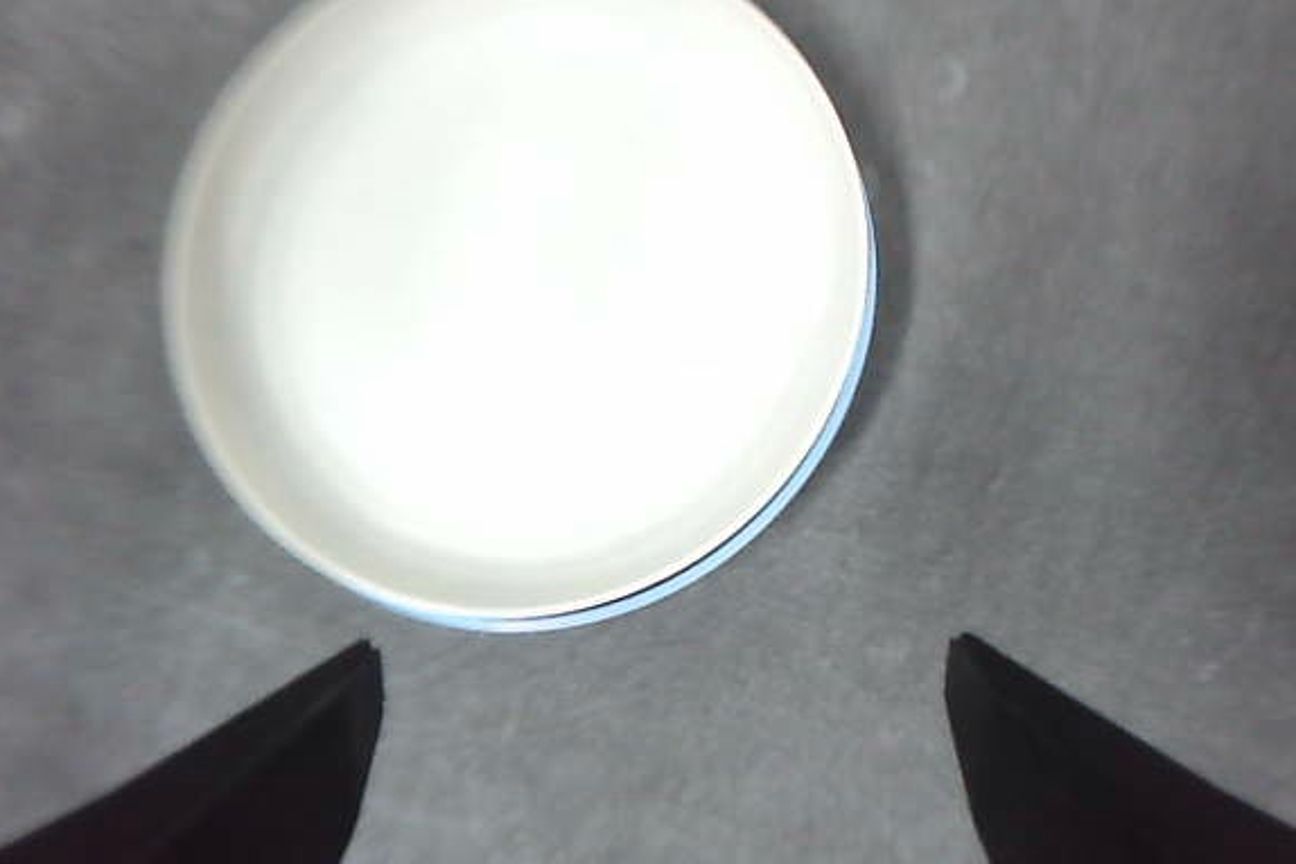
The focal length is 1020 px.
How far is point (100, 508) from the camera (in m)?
0.336
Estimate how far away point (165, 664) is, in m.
0.321
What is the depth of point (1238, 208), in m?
0.296
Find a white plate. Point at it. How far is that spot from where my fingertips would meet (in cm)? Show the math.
Where the fingertips would meet: pixel (671, 671), depth ~ 12.3 cm
White plate: pixel (518, 260), depth ~ 32.6 cm
Forward = object depth - fingertip depth = 32.6 - 12.3 = 20.3 cm
Right of the fingertips ~ -4.8 cm
Down from the fingertips ~ -8.3 cm
Distance = sqrt(forward**2 + right**2 + down**2) = sqrt(20.3**2 + (-4.8)**2 + (-8.3)**2) = 22.5 cm
